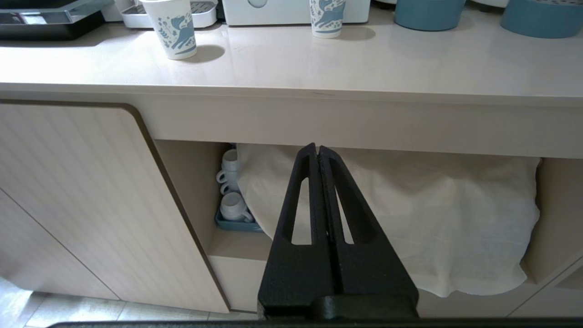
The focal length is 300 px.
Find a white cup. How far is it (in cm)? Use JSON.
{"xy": [233, 206], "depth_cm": 79.2}
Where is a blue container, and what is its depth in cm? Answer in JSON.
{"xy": [426, 15], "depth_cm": 53.0}
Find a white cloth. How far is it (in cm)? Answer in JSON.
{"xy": [450, 201], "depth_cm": 65.5}
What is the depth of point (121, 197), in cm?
61.9
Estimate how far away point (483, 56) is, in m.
0.458
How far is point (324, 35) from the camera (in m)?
0.529
